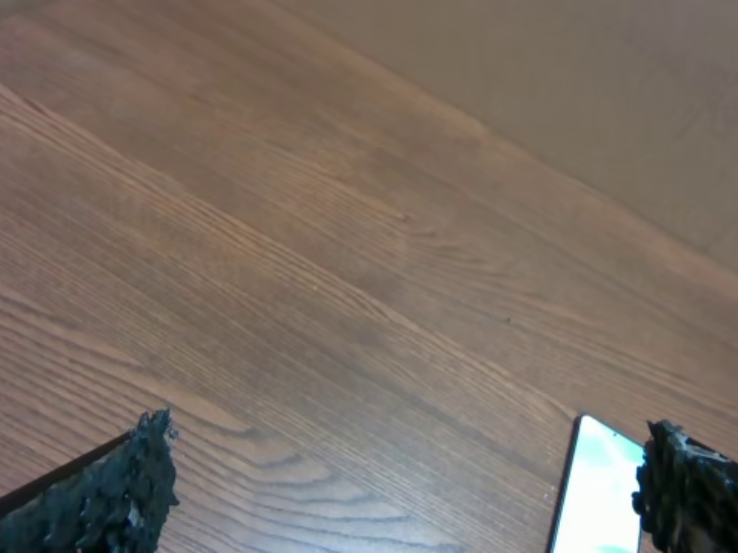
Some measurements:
Input: Which is the far one, the spot at pixel x=408, y=105 or the spot at pixel x=711, y=483?
Output: the spot at pixel x=408, y=105
Input: Which is the far one, the spot at pixel x=100, y=384 or the spot at pixel x=732, y=332?
Output: the spot at pixel x=732, y=332
Input: Which is the far one, the spot at pixel x=494, y=351 or the spot at pixel x=588, y=241?
Output: the spot at pixel x=588, y=241
Input: depth of the spot at pixel x=666, y=318
(Unit: mm)
Output: 582 millimeters
Input: Give me the direct distance from the spot at pixel x=666, y=318 to the spot at pixel x=732, y=332. (Unit: mm)
Output: 109 millimeters
Input: dist the spot at pixel x=711, y=483 to the spot at pixel x=408, y=105 in mm?
Output: 669 millimeters
